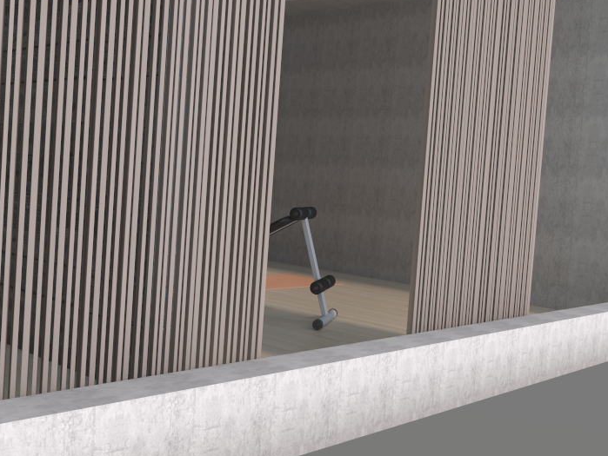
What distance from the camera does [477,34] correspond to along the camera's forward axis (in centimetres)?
364

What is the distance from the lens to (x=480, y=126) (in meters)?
3.73

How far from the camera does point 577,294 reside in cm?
626

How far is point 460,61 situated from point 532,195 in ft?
3.32

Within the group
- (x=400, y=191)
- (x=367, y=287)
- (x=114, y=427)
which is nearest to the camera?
(x=114, y=427)

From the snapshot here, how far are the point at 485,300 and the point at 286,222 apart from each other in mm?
1473

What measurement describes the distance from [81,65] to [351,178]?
19.3 ft

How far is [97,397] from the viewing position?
2.17 m

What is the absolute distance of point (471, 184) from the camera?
372cm

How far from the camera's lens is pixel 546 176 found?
21.2 ft

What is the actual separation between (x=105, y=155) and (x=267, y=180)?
67 centimetres

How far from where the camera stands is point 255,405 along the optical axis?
2516mm

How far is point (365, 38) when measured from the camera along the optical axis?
7.86 m

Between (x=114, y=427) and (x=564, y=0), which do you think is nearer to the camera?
(x=114, y=427)

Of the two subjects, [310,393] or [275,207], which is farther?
[275,207]

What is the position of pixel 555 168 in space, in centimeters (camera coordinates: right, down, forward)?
(212, -51, 640)

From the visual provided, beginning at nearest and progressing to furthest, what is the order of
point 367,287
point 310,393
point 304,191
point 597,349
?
point 310,393, point 597,349, point 367,287, point 304,191

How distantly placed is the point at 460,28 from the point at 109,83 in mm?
1873

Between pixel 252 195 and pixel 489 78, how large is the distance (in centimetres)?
164

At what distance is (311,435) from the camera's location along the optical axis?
2727 mm

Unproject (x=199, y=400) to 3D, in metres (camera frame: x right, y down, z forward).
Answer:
(-0.31, 0.52, 2.35)

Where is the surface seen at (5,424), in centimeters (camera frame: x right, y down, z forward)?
(-72, 48, 192)

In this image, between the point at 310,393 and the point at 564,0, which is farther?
the point at 564,0
